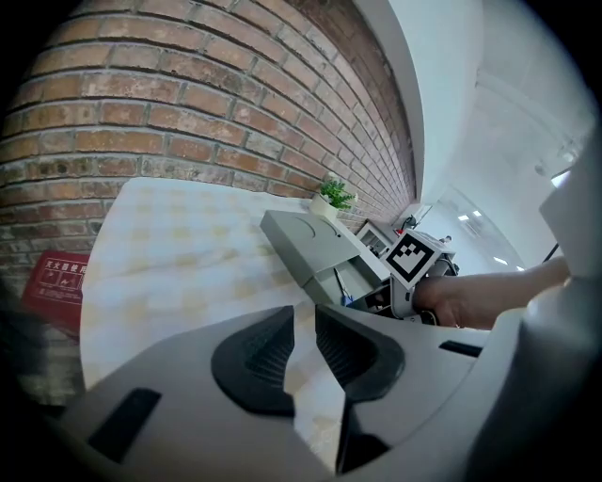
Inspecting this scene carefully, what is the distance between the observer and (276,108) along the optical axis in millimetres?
295

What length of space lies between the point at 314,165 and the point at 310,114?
188mm

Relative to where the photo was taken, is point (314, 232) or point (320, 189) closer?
point (314, 232)

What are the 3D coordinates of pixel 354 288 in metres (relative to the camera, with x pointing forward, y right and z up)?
(0.333, 0.126, -0.122)

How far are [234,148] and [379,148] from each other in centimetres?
73.9

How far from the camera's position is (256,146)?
34.6 centimetres

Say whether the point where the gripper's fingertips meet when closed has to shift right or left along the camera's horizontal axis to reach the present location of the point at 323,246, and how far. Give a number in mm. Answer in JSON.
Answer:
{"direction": "right", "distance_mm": 37}

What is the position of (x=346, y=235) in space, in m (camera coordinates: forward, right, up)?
(0.603, 0.188, 0.016)

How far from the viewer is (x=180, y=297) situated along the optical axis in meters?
0.136

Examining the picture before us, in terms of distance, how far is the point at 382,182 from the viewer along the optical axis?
3.180ft

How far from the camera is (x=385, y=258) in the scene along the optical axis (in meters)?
0.196

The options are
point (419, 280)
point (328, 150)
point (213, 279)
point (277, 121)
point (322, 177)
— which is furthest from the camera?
point (322, 177)

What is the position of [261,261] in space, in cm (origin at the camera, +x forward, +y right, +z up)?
(25.6, -7.8, -4.0)

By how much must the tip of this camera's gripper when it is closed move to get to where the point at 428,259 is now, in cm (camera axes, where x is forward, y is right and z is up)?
(3.0, 14.4, 2.9)

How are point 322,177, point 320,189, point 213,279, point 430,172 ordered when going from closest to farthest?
1. point 213,279
2. point 322,177
3. point 320,189
4. point 430,172

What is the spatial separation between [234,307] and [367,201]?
1136mm

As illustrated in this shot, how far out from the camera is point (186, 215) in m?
0.233

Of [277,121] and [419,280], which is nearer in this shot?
[419,280]

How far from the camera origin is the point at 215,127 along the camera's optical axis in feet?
0.830

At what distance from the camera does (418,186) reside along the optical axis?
153.2 centimetres

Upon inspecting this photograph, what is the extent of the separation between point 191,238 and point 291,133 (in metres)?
0.391

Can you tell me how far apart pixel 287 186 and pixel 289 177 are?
3.8 centimetres

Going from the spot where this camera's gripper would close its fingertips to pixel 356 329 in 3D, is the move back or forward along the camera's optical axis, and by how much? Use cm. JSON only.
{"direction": "back", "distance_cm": 4.0}

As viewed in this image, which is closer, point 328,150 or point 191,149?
point 191,149

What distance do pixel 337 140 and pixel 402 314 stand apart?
586mm

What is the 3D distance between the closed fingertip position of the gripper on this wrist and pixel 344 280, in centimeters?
25.2

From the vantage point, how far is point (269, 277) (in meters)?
0.239
